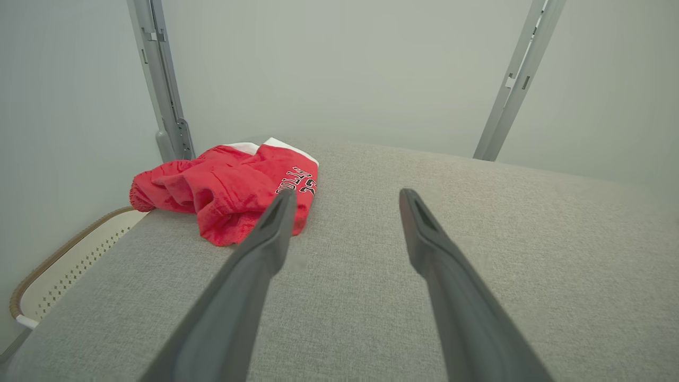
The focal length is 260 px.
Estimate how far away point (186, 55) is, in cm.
76.2
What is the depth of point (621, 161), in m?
0.759
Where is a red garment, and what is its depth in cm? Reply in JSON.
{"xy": [223, 186], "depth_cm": 26.3}
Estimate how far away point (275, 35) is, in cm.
70.7
